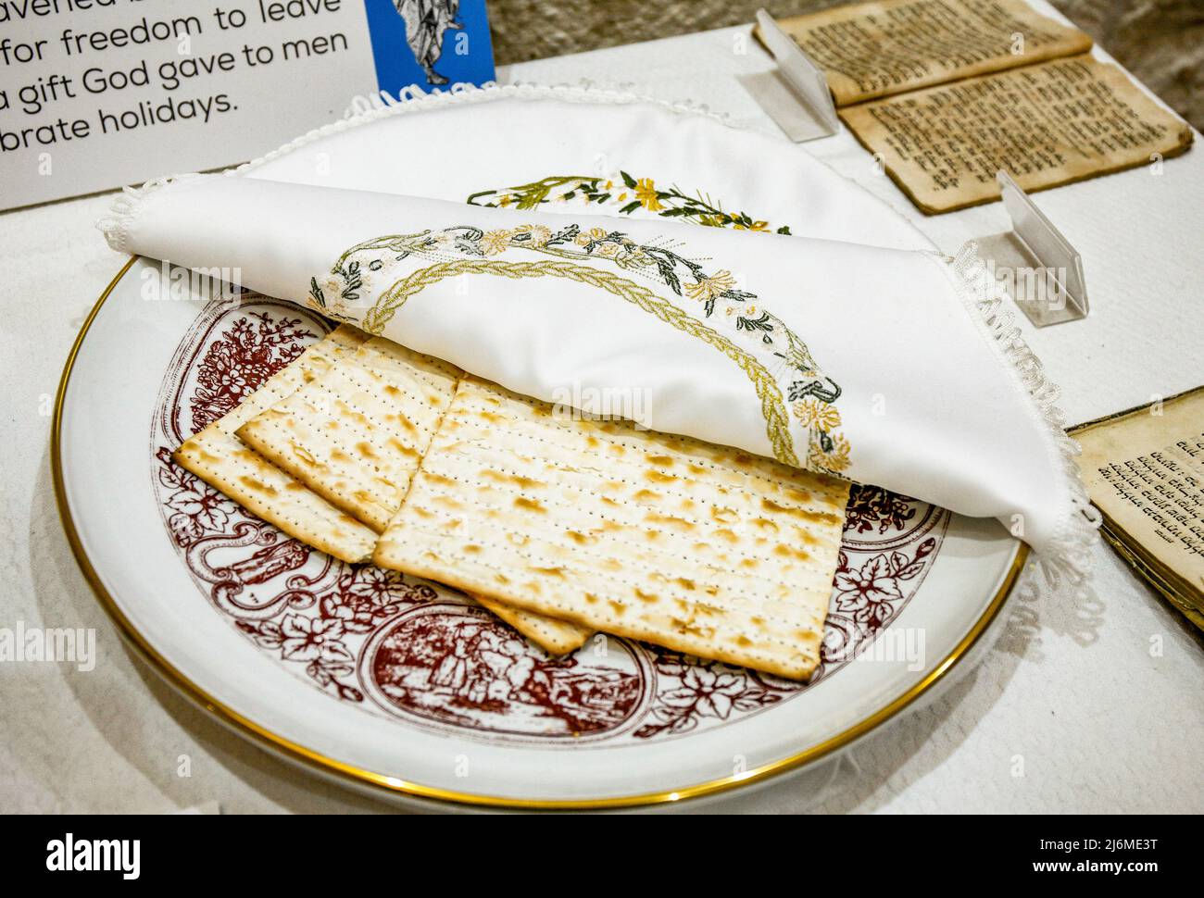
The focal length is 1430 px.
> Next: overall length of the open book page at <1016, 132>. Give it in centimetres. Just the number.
18.3
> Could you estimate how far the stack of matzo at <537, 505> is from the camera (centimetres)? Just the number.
56.2
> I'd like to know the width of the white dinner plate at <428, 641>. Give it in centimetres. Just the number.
36.3
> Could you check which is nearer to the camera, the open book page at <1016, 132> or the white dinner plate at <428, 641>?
white dinner plate
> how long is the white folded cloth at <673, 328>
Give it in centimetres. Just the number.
40.2
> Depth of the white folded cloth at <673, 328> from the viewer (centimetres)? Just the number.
58.7
